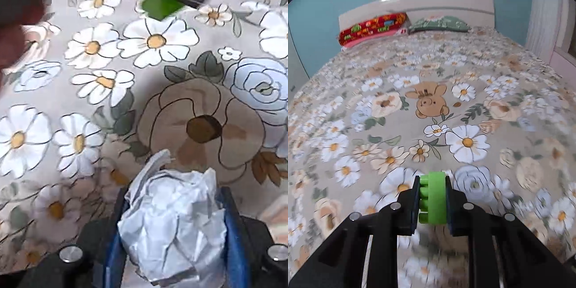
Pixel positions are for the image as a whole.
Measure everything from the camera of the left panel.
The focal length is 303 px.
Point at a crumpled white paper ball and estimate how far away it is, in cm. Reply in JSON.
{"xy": [176, 234], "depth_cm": 9.0}
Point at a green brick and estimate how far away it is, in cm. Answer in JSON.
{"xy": [159, 1], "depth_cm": 17.2}
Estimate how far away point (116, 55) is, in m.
0.27
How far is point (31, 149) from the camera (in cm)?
21.8
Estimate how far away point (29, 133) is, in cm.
22.8
